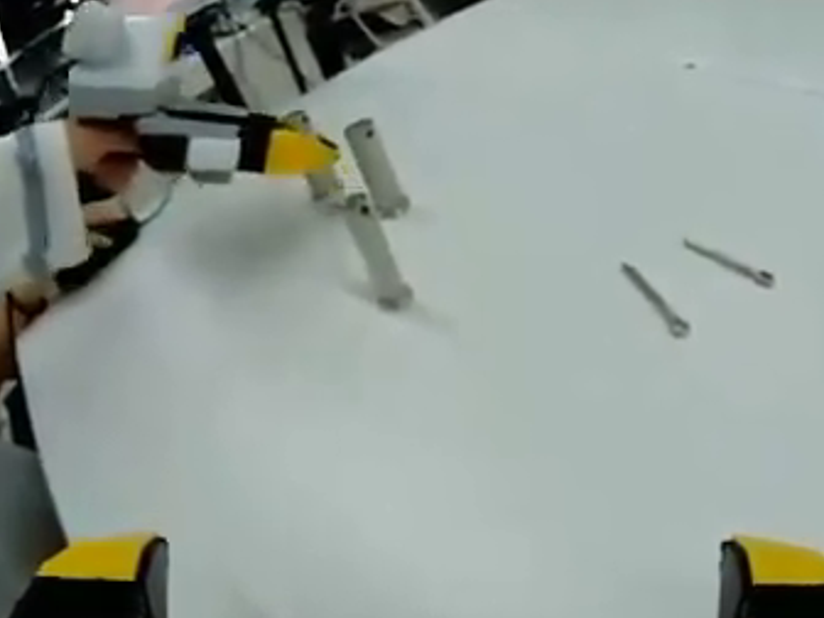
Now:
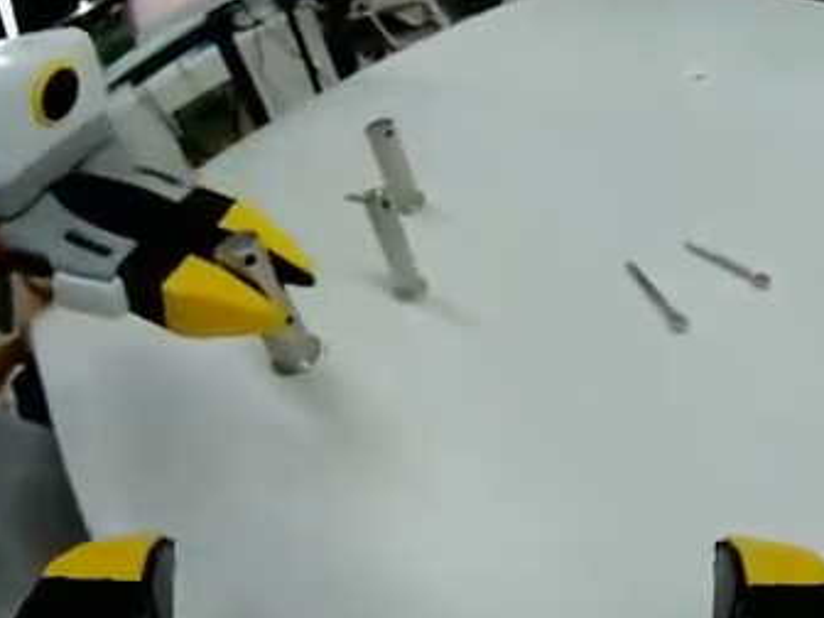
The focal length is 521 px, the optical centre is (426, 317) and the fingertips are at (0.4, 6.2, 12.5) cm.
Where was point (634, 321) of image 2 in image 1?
[630, 324]
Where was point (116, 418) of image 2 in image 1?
[105, 431]
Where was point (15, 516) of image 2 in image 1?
[8, 538]
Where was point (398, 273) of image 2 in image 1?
[381, 281]
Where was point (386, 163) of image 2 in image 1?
[366, 166]
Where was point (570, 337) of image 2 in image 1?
[562, 343]
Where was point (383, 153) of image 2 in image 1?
[364, 155]
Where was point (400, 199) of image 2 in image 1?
[382, 204]
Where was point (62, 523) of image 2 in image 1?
[51, 544]
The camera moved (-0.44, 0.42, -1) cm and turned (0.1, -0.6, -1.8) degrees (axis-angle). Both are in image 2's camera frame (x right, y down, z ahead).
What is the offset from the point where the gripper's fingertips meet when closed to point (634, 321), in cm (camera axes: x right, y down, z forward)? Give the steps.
Same point in image 1: (630, 324)
Lens distortion: small
With the camera's turn undone = (630, 324) rotated by (-0.1, 0.6, 1.8) degrees = (636, 331)
Shift in y = 331 − 321 = 10 px
Pixels from centre = 331 − 317 = 14 px
Depth = (focal length × move down − pixels from centre × move ahead) ÷ shift = (521 × 0.42 − 14 × (-1)) ÷ 10 = (218.82 − (-14)) ÷ 10 = 232.82 ÷ 10 = 23.3 cm
Right of the camera ≈ 9.8 cm
Down from the camera ≈ 0.2 cm
Offset = (right, down, depth) − fingertips = (9.8, 0.2, 23.3) − (0.4, 6.2, 12.5) = (9.4, -6.0, 10.8) cm
Between the fingers? no
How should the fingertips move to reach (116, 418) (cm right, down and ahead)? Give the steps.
Same point in image 1: (105, 431)
Lens distortion: too large to triangulate
Depth by eye ≈ 27.5 cm
Right of the camera ≈ -19.1 cm
Down from the camera ≈ 6.2 cm
Offset = (right, down, depth) − fingertips = (-19.1, 6.2, 27.5) − (0.4, 6.2, 12.5) = (-19.5, 0.0, 15.0) cm
Between the fingers? no
